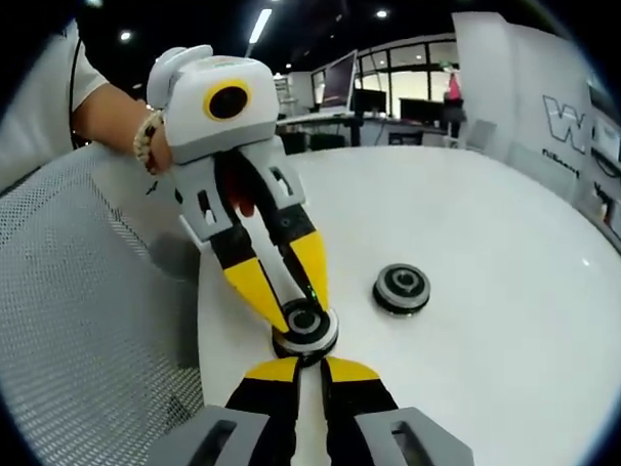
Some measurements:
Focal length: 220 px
- delta depth the spot at pixel (x=385, y=79) vs the spot at pixel (x=259, y=356)? No need to be exact. Reply in plain English.
- Depth difference is 292 cm.
- What is the distance between the camera and the spot at pixel (x=256, y=332)? No need to be exact. Reply in plain English.
- About 14 cm from the camera.
- how far is it the spot at pixel (x=301, y=210) to the spot at pixel (x=385, y=79)
No need to be exact. Reply in plain English.
- 426 cm or so.
- If I'm looking through this camera, how far away is the spot at pixel (x=400, y=318)? No need to be exact. Reply in plain English.
- Roughly 14 cm from the viewpoint.
- the depth at the spot at pixel (x=225, y=231)? No need to be exact. Reply in plain English.
- Looks like 12 cm.
